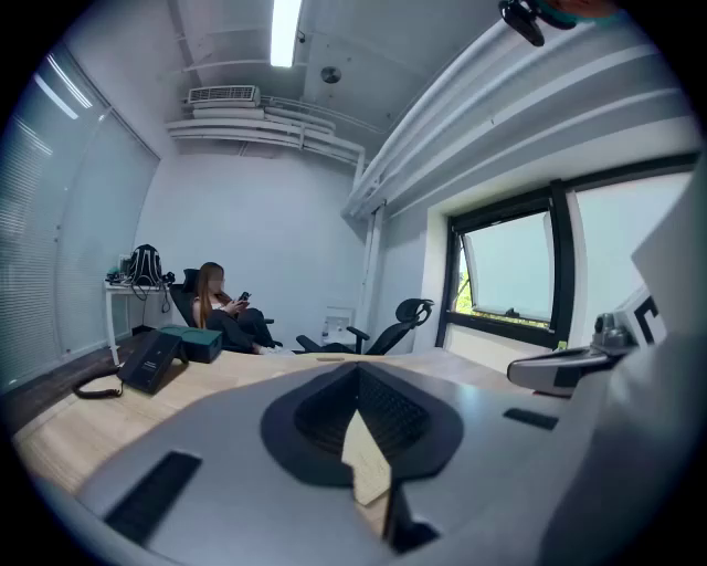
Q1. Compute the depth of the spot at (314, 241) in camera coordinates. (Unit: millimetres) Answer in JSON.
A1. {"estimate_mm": 2012}

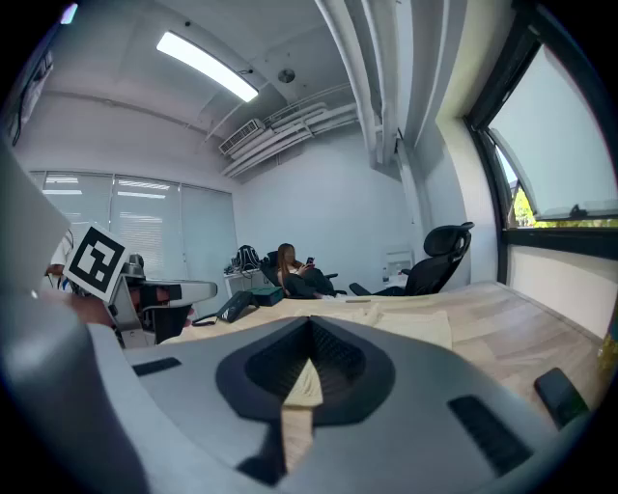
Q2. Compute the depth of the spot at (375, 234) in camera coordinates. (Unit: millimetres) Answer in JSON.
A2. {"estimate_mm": 1858}

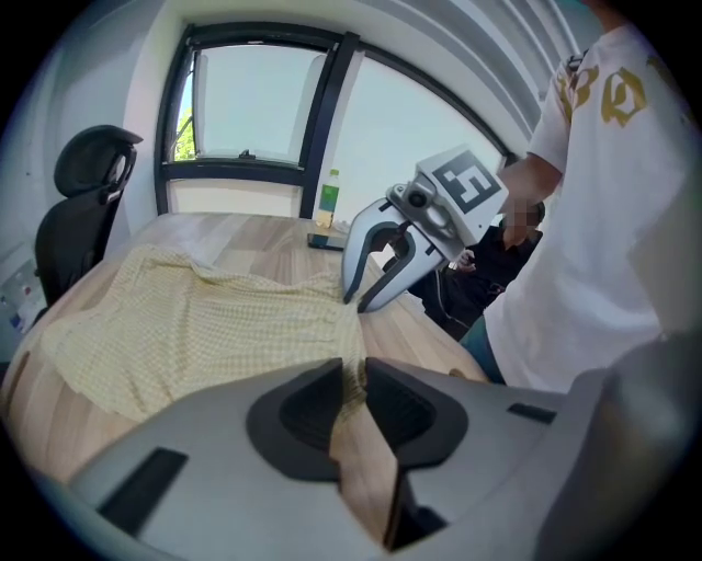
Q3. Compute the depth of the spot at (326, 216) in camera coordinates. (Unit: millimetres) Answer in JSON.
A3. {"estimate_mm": 555}

